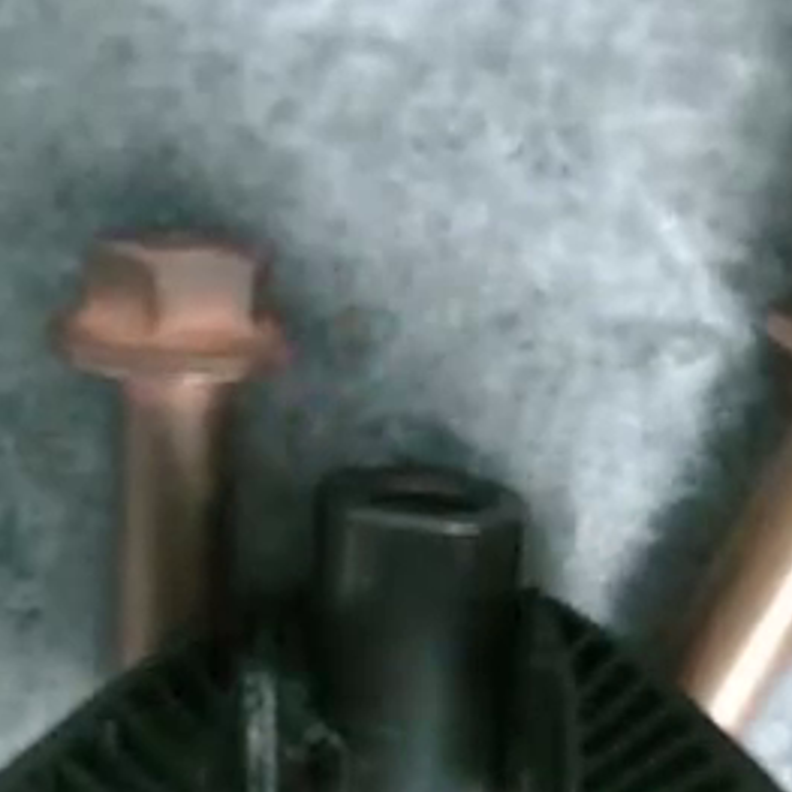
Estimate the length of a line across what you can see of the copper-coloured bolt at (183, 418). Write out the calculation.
Real size ≈ 3.0 cm
Endpoints: (147, 236), (218, 591)
Size in the image = √((218 − 147)² + (591 − 236)²) = 362 px
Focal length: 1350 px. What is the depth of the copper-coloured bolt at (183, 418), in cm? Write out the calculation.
Depth = focal length × real size / size in the image = 1350 × 3.0 / 362 = 11.2 cm
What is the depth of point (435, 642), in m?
0.103
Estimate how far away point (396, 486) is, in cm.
10.7
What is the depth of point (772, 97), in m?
0.107
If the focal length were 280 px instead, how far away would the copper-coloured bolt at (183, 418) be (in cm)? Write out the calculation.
Depth = focal length × real size / size in the image = 280 × 3.0 / 362 = 2.3 cm
